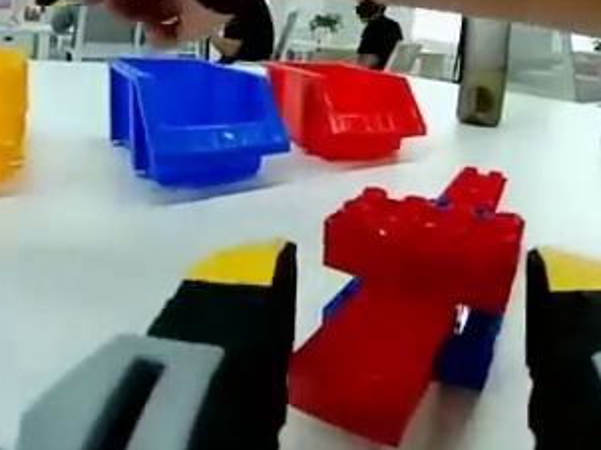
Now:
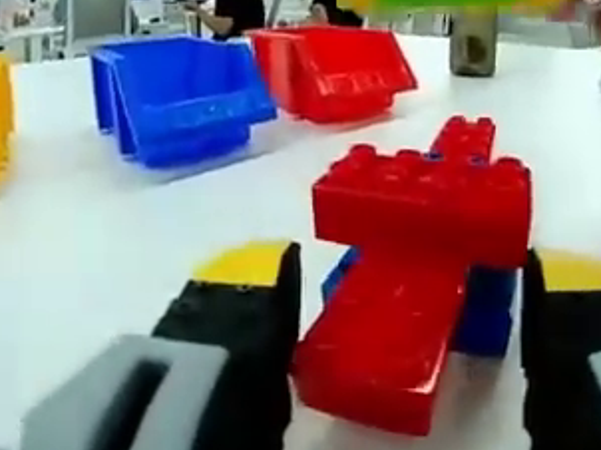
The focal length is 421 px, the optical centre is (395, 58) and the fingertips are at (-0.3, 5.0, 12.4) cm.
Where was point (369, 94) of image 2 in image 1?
[378, 136]
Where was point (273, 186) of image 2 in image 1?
[282, 218]
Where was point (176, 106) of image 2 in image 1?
[193, 129]
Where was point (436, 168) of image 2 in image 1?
[442, 215]
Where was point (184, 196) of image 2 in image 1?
[195, 218]
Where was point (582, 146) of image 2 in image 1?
[579, 203]
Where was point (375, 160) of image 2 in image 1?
[384, 203]
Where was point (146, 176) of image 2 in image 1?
[157, 193]
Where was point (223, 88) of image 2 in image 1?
[241, 117]
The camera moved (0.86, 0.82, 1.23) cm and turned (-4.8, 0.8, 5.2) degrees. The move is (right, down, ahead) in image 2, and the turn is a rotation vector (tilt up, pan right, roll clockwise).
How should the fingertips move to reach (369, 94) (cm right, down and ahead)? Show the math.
Same point in image 1: (378, 136)
Lens distortion: small
Without the rotation = (378, 136) rotated by (4.8, -0.8, -5.2) degrees = (378, 102)
Parallax in x = 378 - 369 = 9 px, too small to triangulate
Depth by eye ~ 38.6 cm
Right of the camera = (x - centre x) * depth / focal length = (369 - 395) * 38.6 / 421 = -2.4 cm
Down from the camera = (y - centre y) * depth / focal length = (94 - 58) * 38.6 / 421 = 3.3 cm
From the fingertips = (right, down, depth) - fingertips = (-2.4, 3.3, 38.6) - (-0.3, 5.0, 12.4) = (-2.1, -1.7, 26.2) cm
Is that point where the fingertips would close? no
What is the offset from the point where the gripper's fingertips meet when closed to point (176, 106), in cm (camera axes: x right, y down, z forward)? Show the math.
Same point in image 1: (193, 129)
Lens distortion: too large to triangulate
Depth by eye ~ 25.6 cm
Right of the camera ~ -14.9 cm
Down from the camera ~ 3.2 cm
From the fingertips = (right, down, depth) - fingertips = (-14.9, 3.2, 25.6) - (-0.3, 5.0, 12.4) = (-14.6, -1.8, 13.2) cm
Is that point where the fingertips would close? no
